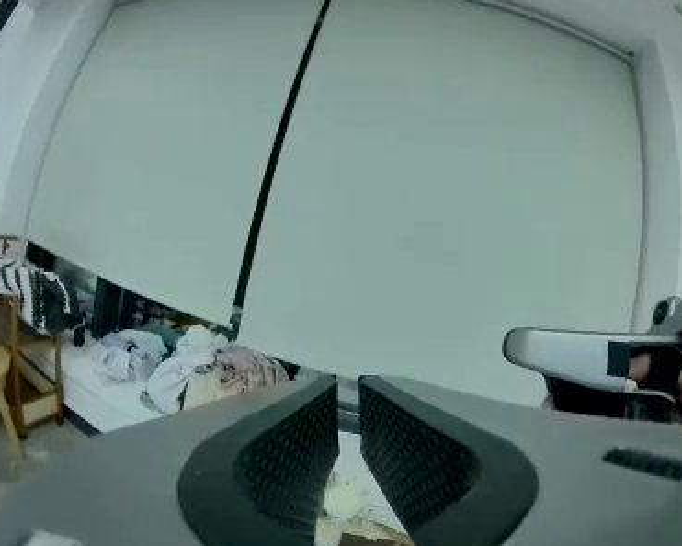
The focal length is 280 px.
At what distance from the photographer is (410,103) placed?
1.021 meters

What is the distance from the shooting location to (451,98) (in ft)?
3.274

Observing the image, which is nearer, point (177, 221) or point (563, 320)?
point (563, 320)

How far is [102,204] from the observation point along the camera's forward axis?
122.8 cm

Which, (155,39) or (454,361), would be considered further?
(155,39)

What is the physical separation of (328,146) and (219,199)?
0.522m

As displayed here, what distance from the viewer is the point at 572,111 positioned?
921 mm

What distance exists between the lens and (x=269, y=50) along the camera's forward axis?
1093 mm

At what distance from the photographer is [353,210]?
3.489 feet

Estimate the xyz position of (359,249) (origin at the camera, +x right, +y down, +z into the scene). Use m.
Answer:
(0.071, -0.092, 1.065)

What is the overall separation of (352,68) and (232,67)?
60.7 cm

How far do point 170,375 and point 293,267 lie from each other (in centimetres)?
64.8

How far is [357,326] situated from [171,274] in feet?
2.821

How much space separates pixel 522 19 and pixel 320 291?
1.717 meters

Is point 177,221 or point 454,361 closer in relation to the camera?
point 454,361

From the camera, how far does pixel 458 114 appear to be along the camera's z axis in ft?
3.271

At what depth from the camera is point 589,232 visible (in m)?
0.939

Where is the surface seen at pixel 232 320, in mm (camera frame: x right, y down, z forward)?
(-457, 206, 1140)

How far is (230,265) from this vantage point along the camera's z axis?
113.2 cm

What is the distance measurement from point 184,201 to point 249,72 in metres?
0.690

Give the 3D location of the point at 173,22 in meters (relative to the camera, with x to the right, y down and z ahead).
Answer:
(-1.058, -1.496, 1.169)
